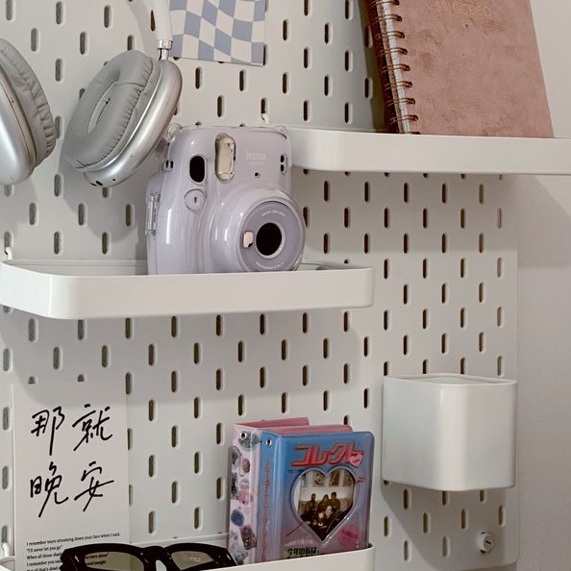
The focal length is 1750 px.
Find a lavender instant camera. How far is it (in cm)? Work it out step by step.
Position in the image: (223, 204)
Edge pixels: (148, 250), (290, 163)
Size in the image = √((290 - 148)² + (250 - 163)²) = 167 px
True size ≈ 11.7 cm
Depth = focal length × true size / size in the image = 1750 × 11.7 / 167 = 122.6 cm
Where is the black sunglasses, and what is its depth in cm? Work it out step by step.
Position in the image: (137, 560)
Edge pixels: (61, 566), (230, 557)
Size in the image = √((230 - 61)² + (566 - 557)²) = 169 px
True size ≈ 11.6 cm
Depth = focal length × true size / size in the image = 1750 × 11.6 / 169 = 120.1 cm
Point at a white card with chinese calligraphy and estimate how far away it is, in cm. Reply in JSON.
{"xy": [67, 472], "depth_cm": 125.0}
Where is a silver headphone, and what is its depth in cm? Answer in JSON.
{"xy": [16, 93], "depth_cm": 114.5}
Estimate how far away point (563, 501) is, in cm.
150.1
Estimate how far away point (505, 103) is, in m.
1.37
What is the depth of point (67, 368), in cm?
125.9
